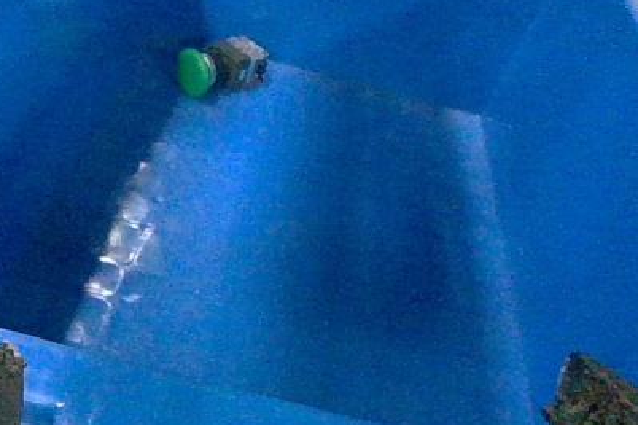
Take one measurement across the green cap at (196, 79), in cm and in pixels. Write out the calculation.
Actual span ~ 3.7 cm
Edges: (196, 50), (196, 96)
Apparent span = 96 - 50 = 46 px
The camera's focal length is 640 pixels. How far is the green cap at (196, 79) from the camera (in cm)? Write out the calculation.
Distance = focal length * actual span / apparent span = 640 * 3.7 / 46 = 51.5 cm
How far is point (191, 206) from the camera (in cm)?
44.0
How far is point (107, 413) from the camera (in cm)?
13.8
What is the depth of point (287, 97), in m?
0.552
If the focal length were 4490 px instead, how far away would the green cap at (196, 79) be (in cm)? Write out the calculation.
Distance = focal length * actual span / apparent span = 4490 * 3.7 / 46 = 361.2 cm
